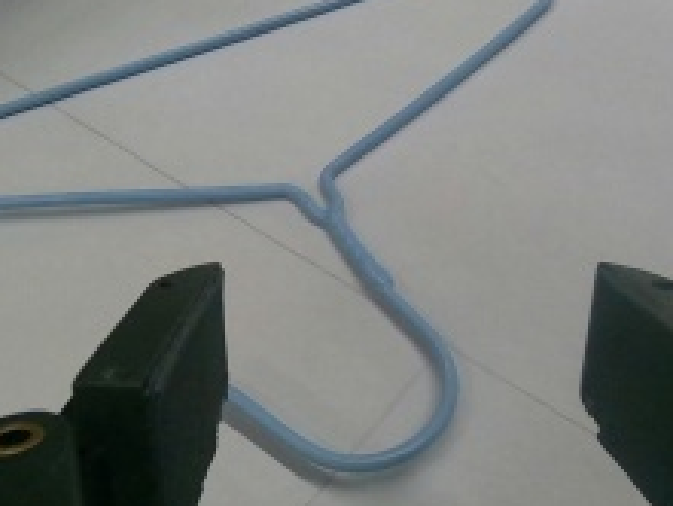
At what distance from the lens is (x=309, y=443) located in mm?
161

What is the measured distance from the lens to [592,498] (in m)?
0.15

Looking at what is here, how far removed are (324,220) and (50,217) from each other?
9.4 centimetres

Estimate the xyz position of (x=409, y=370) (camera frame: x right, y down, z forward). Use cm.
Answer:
(1.9, 3.1, 17.3)

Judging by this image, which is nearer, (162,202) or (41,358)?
(41,358)

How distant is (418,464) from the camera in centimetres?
15.7

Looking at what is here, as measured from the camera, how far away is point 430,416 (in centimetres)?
16.5

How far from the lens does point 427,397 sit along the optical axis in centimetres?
16.7

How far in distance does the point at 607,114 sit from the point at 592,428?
4.65 inches

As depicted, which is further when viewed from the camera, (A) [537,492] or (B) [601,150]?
(B) [601,150]

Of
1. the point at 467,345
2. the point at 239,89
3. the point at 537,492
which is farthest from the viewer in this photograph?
the point at 239,89

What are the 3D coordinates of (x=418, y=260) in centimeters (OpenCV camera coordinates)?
(2.4, 0.2, 19.6)

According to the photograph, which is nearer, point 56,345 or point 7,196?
point 56,345

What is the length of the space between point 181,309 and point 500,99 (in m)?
0.18

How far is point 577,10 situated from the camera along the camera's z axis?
10.54 inches

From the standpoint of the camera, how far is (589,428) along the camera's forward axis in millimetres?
157

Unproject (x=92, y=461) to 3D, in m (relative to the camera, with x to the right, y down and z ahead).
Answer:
(-0.025, 0.022, 0.068)

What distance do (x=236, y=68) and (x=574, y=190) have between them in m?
0.14

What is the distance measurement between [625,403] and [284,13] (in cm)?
23.9

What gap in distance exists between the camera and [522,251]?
0.637 ft

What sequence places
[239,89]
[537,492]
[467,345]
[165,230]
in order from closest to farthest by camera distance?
[537,492] → [467,345] → [165,230] → [239,89]

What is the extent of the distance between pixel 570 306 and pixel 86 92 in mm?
202

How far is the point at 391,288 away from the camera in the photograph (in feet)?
0.61
